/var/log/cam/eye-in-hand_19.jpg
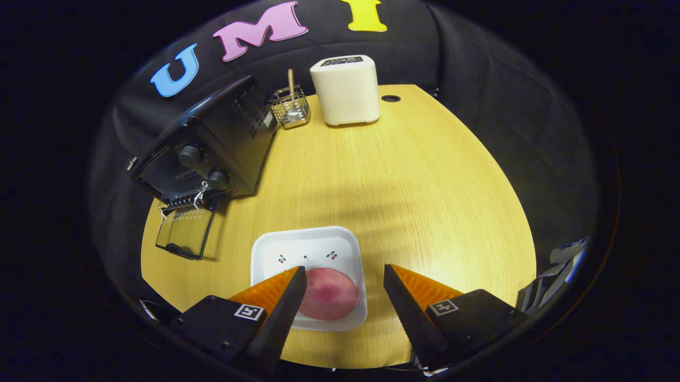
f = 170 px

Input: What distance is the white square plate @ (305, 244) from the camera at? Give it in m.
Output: about 0.221 m
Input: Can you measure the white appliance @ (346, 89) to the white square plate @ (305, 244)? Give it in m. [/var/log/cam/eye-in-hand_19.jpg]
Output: about 0.311 m
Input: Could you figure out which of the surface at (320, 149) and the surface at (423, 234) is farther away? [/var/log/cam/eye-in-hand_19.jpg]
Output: the surface at (320, 149)
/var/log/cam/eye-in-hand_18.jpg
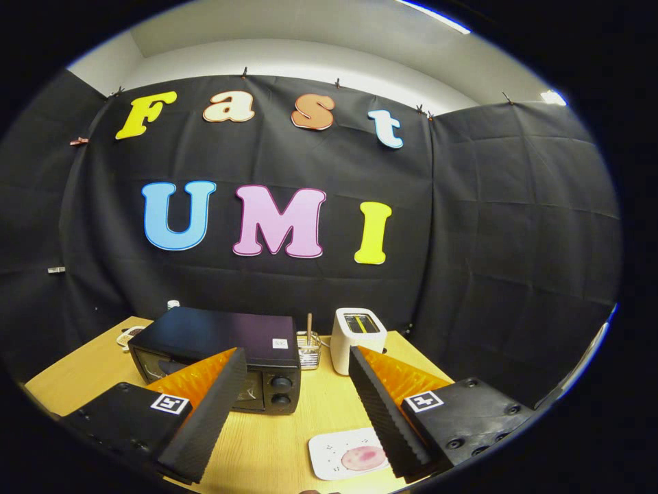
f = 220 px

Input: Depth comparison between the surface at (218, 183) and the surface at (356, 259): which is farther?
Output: the surface at (356, 259)
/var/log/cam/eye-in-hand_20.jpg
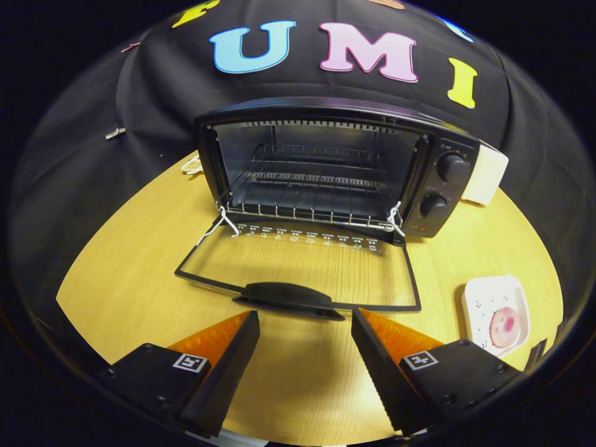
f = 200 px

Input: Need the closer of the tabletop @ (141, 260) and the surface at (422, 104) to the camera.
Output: the tabletop @ (141, 260)
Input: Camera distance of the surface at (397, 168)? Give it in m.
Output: about 0.244 m
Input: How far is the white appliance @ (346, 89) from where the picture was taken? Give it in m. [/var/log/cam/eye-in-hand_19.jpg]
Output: about 0.266 m
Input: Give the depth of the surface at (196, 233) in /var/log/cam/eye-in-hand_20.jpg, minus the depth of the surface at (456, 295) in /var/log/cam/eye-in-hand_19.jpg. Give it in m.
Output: 0.243 m
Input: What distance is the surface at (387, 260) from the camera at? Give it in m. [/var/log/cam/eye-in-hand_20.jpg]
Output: about 0.253 m
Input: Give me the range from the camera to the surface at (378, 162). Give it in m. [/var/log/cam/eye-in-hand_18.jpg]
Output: about 0.998 m
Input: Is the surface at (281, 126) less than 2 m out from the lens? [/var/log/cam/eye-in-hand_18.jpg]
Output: yes
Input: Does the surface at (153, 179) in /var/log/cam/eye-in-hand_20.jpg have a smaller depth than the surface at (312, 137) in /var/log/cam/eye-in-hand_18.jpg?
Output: yes
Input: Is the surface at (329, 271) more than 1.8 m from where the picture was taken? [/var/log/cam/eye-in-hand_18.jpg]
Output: no
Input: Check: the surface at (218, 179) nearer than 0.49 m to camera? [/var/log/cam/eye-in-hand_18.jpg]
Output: no
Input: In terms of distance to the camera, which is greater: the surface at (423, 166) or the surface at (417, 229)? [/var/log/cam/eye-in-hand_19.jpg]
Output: the surface at (423, 166)
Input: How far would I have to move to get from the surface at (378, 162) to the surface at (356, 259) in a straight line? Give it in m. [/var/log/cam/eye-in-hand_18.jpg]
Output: about 0.535 m
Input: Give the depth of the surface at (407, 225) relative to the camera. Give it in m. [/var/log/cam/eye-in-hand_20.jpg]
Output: about 0.250 m
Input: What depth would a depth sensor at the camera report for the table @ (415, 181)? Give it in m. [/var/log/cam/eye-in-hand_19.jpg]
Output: about 0.246 m
